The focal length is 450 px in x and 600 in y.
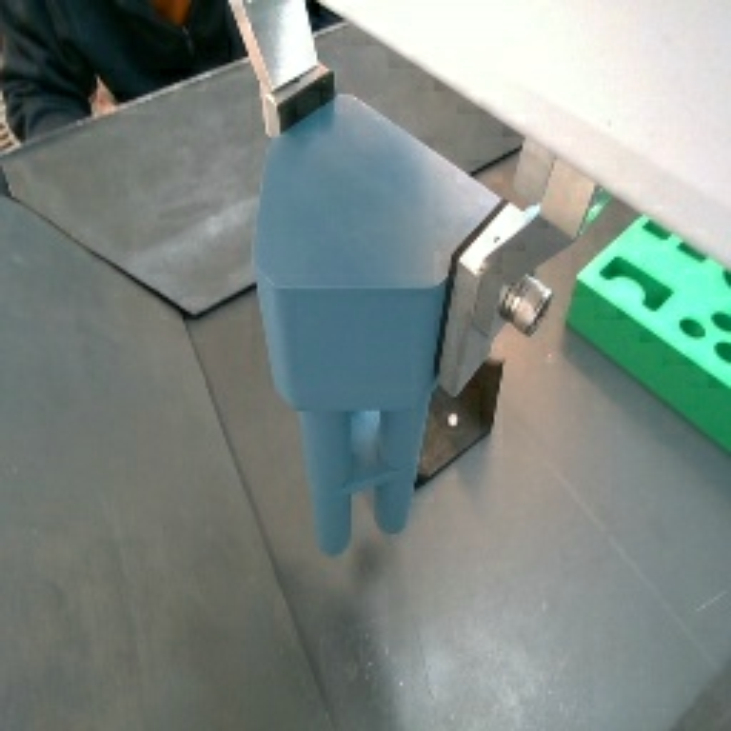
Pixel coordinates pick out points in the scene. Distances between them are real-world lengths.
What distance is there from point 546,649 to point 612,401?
205mm

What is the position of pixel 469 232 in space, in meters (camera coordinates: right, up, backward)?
(0.030, 0.026, -0.117)

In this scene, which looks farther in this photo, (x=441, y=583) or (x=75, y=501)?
(x=441, y=583)

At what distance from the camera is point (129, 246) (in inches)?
20.94

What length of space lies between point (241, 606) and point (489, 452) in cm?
24.1

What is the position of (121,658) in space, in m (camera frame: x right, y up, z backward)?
(-0.135, -0.126, -0.252)

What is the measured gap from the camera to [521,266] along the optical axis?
0.105 meters

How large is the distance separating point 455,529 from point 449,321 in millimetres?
292

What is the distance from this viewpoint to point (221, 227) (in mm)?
561

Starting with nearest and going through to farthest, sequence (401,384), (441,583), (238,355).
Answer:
1. (401,384)
2. (441,583)
3. (238,355)

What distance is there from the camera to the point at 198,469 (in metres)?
0.388

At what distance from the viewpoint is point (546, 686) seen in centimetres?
31.6

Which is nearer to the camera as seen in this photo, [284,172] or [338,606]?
[284,172]

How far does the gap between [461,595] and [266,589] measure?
154 mm

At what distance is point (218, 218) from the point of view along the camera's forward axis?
561mm

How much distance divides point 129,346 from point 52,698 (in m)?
0.272

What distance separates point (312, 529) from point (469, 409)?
6.83 inches

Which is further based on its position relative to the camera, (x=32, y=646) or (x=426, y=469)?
(x=426, y=469)

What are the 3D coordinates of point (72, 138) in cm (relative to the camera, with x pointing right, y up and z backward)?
(-33.5, 20.1, -52.0)

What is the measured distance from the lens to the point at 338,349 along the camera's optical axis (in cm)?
12.3

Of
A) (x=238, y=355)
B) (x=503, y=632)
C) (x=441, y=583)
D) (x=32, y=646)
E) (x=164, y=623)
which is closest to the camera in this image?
(x=32, y=646)

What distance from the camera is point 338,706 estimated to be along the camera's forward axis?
320 mm

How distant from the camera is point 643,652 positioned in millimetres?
322
